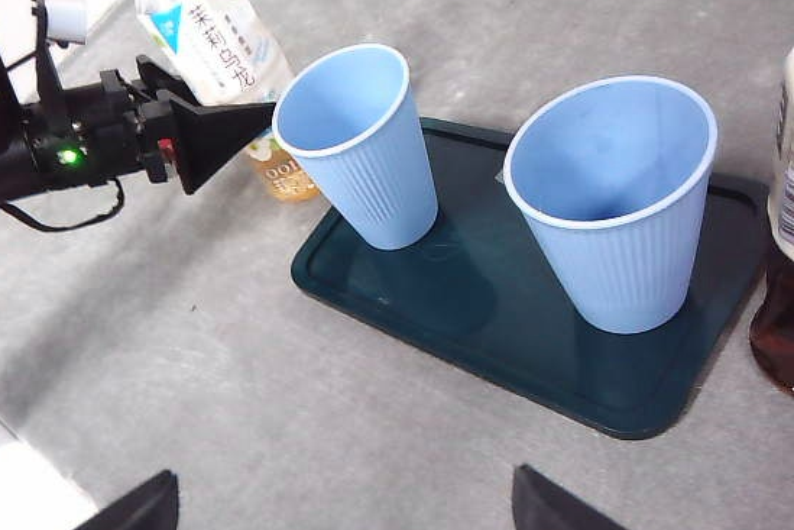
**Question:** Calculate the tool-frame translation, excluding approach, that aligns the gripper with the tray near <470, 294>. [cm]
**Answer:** The sideways and vertical offset from the gripper's axis to the tray near <470, 294> is 7.8 centimeters to the right and 5.0 centimeters down.

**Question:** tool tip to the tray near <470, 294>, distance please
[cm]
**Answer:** Around 29.1 centimeters to the tray near <470, 294>.

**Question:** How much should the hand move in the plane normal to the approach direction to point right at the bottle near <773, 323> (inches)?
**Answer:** Shift 7.0 inches to the right and 0.9 inches down.

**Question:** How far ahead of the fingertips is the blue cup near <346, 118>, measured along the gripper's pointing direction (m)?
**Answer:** 0.327 meters ahead.

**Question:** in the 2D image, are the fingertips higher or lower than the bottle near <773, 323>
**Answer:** In the 2D image, the fingertips appear lower than the bottle near <773, 323>.

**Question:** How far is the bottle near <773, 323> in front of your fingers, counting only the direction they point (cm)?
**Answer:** It's 15.2 centimeters.

